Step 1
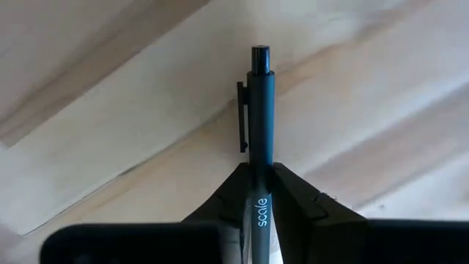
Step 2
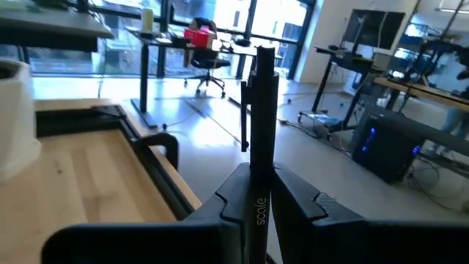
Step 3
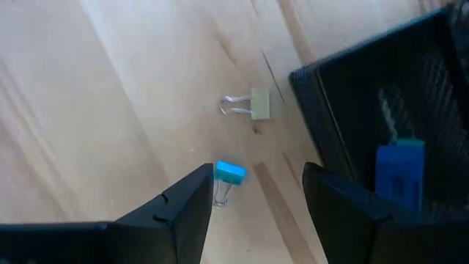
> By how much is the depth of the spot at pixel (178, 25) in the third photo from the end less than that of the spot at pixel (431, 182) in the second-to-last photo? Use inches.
95.3 inches
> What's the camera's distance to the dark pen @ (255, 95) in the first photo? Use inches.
~3.5 inches
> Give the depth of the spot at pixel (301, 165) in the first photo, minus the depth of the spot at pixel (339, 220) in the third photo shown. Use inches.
1.6 inches
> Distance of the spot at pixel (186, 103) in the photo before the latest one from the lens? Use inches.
~119.8 inches
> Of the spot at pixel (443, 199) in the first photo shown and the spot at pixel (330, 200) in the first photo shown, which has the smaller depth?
The spot at pixel (330, 200) in the first photo shown
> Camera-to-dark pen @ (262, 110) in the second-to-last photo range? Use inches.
~3.6 inches
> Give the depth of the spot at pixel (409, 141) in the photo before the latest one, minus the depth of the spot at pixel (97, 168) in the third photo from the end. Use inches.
81.3 inches
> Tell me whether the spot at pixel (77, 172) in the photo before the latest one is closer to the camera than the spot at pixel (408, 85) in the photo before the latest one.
Yes
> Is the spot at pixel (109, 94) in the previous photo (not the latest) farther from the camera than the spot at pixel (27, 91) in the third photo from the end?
Yes
